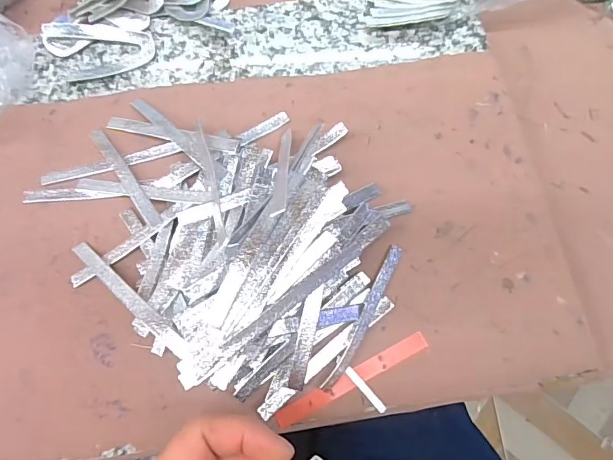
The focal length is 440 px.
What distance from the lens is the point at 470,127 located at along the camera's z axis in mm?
314

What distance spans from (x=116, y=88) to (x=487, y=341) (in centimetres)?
30.3

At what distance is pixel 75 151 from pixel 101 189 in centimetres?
4.0

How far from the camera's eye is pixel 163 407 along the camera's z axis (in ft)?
0.825

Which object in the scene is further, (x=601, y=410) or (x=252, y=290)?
(x=601, y=410)

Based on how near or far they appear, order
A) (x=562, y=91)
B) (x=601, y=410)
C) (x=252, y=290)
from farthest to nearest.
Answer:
(x=601, y=410)
(x=562, y=91)
(x=252, y=290)

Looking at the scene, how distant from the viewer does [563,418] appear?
0.971 metres

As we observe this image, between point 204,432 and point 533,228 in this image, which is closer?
point 204,432

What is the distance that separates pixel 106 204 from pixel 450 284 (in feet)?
0.753

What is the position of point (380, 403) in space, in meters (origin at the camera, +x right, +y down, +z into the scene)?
(0.043, 0.102, 0.261)

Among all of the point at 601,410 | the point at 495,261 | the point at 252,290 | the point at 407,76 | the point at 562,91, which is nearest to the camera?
the point at 252,290

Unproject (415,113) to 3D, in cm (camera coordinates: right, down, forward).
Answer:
(7.6, -8.3, 31.5)

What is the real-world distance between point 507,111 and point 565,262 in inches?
4.36

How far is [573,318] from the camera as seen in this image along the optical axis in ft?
0.932

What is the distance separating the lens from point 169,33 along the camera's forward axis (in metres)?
0.321

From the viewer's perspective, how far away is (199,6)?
32.5 cm

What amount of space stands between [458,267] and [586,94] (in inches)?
7.68

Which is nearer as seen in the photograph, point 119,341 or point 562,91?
point 119,341

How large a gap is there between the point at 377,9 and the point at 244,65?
0.107 meters

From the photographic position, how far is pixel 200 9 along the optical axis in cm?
32.4

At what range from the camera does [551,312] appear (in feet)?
0.932

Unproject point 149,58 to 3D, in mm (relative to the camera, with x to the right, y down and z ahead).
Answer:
(-116, -126, 314)

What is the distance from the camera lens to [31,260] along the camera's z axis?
26.9cm
